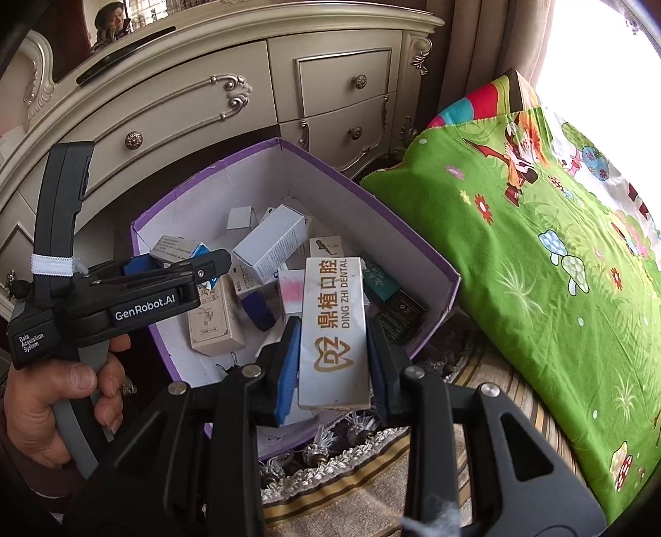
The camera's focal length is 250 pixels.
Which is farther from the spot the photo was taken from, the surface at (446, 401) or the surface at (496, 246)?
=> I'd go with the surface at (496, 246).
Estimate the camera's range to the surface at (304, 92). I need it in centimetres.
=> 33.8 cm, roughly.
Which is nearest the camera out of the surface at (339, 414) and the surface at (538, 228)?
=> the surface at (339, 414)
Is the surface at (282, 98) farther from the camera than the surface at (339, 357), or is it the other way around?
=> The surface at (282, 98), by depth.
